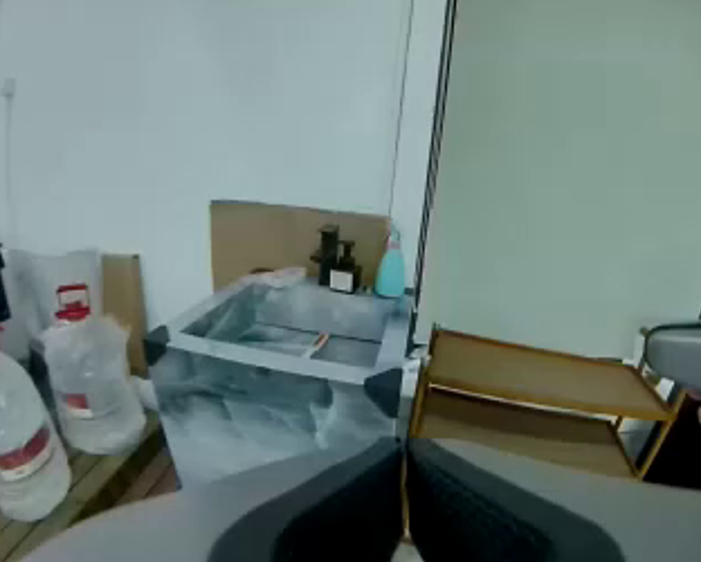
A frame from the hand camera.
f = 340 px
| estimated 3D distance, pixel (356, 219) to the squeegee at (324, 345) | 37.3 cm. |
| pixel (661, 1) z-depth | 70.4 cm. |
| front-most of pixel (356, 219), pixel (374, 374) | Pixel (374, 374). |
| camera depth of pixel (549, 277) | 112.3 cm. |
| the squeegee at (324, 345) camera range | 90.9 cm. |
